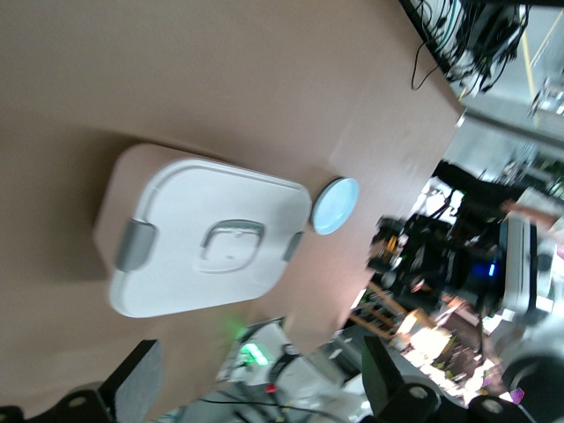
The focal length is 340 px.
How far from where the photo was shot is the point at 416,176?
4.517ft

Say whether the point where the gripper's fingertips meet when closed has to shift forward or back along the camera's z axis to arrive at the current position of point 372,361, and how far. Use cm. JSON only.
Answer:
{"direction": "back", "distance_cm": 3.3}

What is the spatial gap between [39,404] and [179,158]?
56.7 cm

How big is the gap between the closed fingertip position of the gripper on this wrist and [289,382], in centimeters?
90.0

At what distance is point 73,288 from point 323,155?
60.3 cm

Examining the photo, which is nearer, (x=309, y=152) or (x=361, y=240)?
(x=309, y=152)

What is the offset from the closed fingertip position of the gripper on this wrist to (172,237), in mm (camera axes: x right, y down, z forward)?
(-135, -33, 276)

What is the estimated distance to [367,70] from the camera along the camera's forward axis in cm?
80.9

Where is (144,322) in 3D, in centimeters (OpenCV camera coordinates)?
(-29.3, 22.3, 70.8)

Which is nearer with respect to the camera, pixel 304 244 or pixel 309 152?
pixel 309 152

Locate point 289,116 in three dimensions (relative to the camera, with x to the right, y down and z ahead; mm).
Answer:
(10, -204, 706)

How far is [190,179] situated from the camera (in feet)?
1.376

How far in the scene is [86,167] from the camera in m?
0.479

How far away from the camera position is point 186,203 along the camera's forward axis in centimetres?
43.1

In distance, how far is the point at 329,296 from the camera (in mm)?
1365

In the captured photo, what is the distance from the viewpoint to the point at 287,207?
1.911 ft

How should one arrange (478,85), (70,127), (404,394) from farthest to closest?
(478,85)
(70,127)
(404,394)

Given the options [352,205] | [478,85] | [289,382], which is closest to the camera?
[289,382]

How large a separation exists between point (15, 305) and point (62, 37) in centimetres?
38.5

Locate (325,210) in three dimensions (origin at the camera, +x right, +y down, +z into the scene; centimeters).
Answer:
(11.7, -1.4, 98.0)

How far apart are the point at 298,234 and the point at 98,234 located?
0.337 metres

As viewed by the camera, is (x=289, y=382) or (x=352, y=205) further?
(x=352, y=205)

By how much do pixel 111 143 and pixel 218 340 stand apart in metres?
0.648

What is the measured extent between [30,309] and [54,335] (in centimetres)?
7.7

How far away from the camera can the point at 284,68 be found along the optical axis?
63.4 cm

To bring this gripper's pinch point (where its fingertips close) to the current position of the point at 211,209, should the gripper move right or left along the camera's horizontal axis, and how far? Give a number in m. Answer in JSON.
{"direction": "left", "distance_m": 0.089}

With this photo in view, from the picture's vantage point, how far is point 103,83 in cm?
44.1
